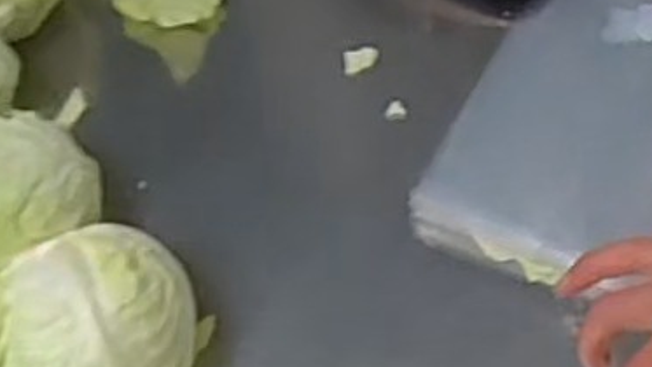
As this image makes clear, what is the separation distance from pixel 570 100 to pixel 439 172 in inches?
4.58

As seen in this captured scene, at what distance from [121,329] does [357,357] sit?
0.519ft

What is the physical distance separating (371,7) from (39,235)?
0.344 metres

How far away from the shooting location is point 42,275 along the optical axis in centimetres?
62.2

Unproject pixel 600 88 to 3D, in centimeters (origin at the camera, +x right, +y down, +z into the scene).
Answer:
(19.4, -6.7, 78.8)

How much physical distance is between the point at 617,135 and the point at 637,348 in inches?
11.54

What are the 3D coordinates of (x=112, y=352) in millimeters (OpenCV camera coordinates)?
(-106, 84, 599)

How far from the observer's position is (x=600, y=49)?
80.3cm

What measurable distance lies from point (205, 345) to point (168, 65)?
0.229m

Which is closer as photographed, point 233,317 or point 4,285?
point 4,285

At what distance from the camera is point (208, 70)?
83.2cm

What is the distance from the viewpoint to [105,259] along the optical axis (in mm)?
619

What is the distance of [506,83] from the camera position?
786mm

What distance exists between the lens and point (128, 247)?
0.632 m

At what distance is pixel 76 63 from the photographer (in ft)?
2.668

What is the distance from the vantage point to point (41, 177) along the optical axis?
0.667 m

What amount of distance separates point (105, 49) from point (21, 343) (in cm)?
28.2

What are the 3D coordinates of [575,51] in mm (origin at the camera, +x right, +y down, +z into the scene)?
(179, -94, 802)

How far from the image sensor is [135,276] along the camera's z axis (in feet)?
2.025
